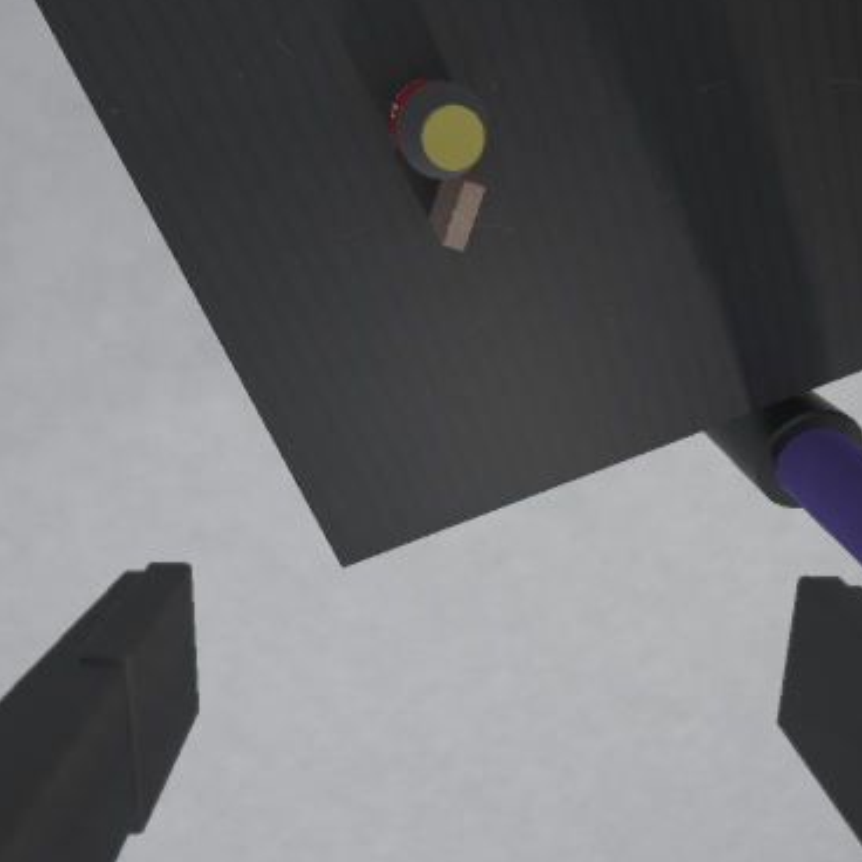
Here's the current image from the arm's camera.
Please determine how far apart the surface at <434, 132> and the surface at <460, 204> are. 7.2 centimetres
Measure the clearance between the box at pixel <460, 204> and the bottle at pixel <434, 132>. 0.6 centimetres
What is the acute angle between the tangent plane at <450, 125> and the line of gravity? 90 degrees
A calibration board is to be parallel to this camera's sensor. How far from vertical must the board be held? 63 degrees
